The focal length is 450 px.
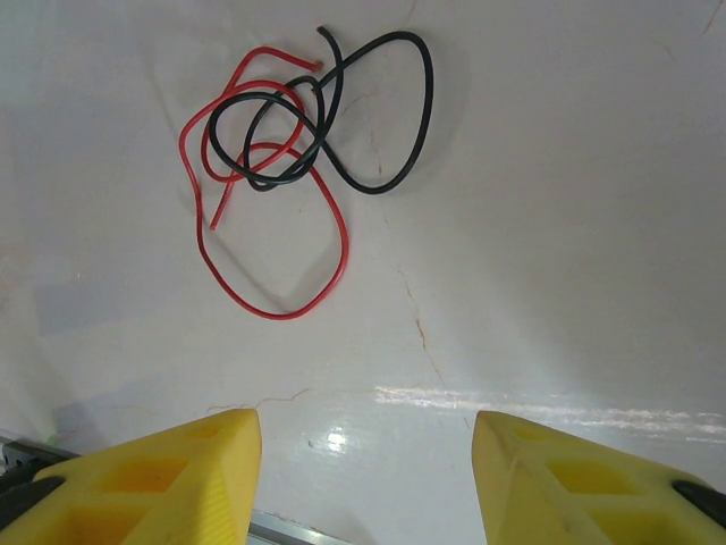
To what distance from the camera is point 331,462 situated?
0.791 ft

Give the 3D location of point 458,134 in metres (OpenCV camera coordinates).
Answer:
(0.040, -0.056, 0.182)

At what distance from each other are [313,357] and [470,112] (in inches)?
5.61

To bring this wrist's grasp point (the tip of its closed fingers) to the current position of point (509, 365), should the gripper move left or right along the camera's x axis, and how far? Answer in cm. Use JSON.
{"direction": "right", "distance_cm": 6.0}

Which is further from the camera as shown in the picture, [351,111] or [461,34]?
[351,111]

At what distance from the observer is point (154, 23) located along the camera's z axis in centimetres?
27.8

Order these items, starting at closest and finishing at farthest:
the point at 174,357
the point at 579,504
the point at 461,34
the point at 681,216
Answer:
the point at 579,504 < the point at 681,216 < the point at 461,34 < the point at 174,357

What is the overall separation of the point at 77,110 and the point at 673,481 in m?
0.411

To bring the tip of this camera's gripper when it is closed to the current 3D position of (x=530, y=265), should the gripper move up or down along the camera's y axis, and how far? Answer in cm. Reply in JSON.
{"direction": "up", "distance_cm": 3.7}

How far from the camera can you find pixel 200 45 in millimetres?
258

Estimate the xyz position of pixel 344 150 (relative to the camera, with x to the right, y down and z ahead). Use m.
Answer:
(-0.008, -0.058, 0.213)

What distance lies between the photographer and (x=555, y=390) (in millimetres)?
173

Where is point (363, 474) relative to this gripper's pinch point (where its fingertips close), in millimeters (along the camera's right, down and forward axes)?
(0, 70, 136)

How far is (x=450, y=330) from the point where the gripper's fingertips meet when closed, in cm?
10.8

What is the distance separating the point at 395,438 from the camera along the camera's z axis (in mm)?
217

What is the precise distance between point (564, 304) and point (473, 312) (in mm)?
36

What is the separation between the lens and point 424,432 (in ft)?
0.680

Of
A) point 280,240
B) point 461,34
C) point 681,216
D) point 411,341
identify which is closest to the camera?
point 681,216

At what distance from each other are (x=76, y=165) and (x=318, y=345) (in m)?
0.264

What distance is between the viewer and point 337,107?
0.197m

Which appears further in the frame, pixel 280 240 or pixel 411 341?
pixel 280 240

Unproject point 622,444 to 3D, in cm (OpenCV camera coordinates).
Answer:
(9.6, 6.3, 16.3)

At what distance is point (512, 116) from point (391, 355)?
116 mm

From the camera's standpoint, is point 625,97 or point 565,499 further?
point 625,97

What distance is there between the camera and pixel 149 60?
28.5 cm

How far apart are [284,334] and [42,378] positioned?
1.103 feet

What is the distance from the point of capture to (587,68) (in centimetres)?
15.4
